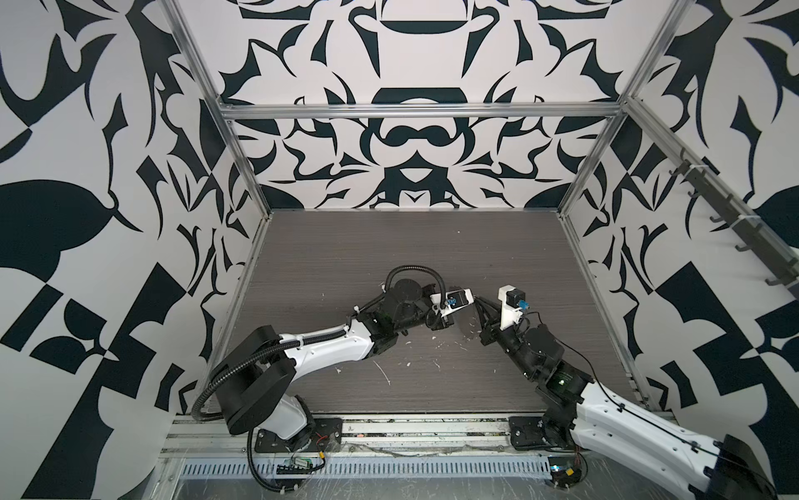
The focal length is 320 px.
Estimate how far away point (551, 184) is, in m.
1.20
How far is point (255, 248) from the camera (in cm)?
119.4
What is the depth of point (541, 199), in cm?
125.0
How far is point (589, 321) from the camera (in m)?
0.97
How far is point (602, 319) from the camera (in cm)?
97.3
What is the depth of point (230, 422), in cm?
42.6
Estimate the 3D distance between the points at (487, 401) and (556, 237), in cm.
69.4
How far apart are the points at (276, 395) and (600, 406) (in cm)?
53.9
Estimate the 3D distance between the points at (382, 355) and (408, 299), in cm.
35.7
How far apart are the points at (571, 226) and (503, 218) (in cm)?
27.7
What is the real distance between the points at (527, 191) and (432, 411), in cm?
86.6
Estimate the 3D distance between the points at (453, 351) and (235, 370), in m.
0.63
